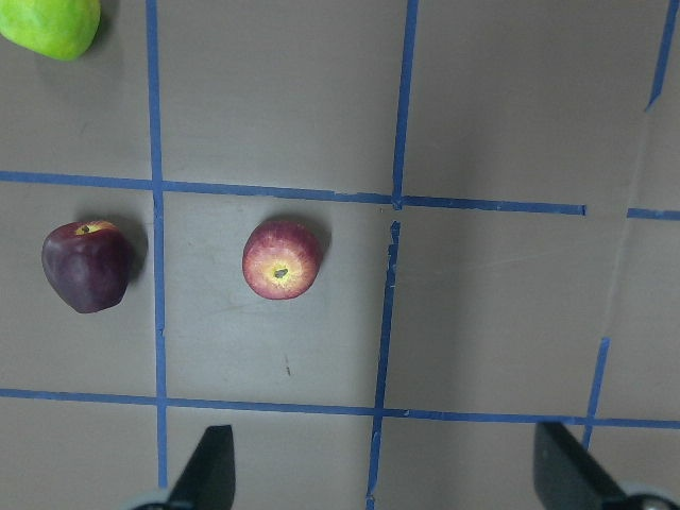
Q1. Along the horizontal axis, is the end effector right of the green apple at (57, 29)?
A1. Yes

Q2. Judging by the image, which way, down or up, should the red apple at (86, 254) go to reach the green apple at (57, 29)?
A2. Up

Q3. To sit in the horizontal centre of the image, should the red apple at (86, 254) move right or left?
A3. Right

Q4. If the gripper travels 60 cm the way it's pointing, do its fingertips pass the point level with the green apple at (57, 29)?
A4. Yes

